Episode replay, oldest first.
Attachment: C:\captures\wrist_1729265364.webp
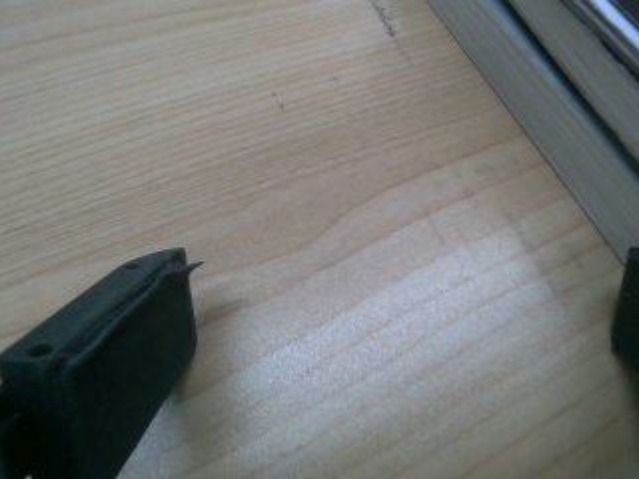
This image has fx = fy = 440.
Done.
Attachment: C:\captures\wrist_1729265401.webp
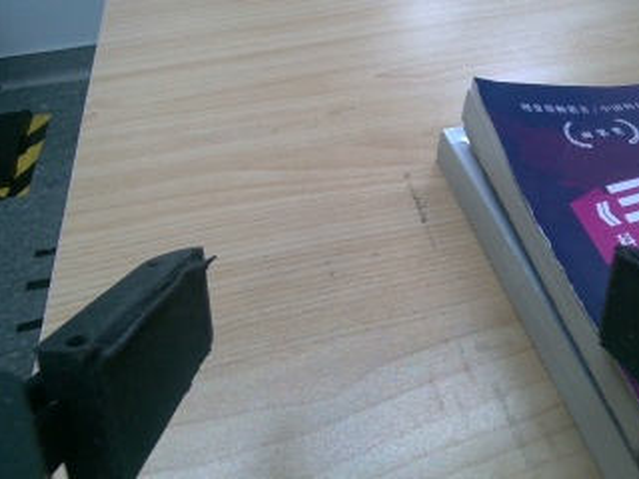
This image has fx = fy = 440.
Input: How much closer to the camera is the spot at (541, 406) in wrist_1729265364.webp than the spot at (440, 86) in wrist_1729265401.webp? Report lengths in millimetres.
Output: 146 mm
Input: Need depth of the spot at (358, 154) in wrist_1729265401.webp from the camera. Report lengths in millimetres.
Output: Roughly 205 mm
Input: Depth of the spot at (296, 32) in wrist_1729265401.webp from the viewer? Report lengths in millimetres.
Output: Roughly 278 mm
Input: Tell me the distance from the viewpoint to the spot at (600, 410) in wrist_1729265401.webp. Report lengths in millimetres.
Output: Roughly 111 mm
